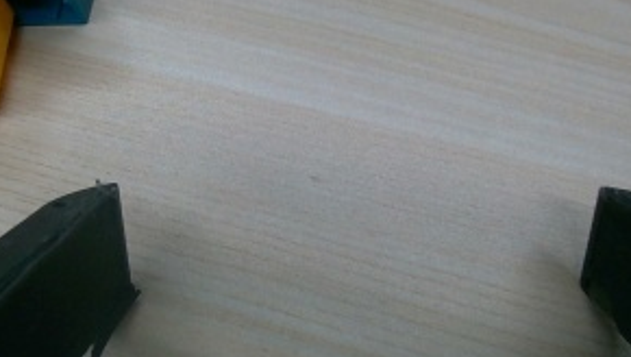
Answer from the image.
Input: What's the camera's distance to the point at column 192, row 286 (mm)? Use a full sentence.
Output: Looking through the camera, the point at column 192, row 286 is about 97 mm away.
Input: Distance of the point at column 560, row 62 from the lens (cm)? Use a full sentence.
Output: The camera is separated from the point at column 560, row 62 by 12.3 cm.
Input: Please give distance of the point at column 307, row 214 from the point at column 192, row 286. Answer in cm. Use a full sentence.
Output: distance from the point at column 307, row 214 to the point at column 192, row 286 is roughly 2.8 cm
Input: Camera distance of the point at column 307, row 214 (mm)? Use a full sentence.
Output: The point at column 307, row 214 sits 104 mm from the camera.
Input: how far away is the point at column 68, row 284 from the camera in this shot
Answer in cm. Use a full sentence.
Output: Relative to the camera, the point at column 68, row 284 sits at a depth of 6.5 cm.
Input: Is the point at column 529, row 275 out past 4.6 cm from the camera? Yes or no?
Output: Yes.
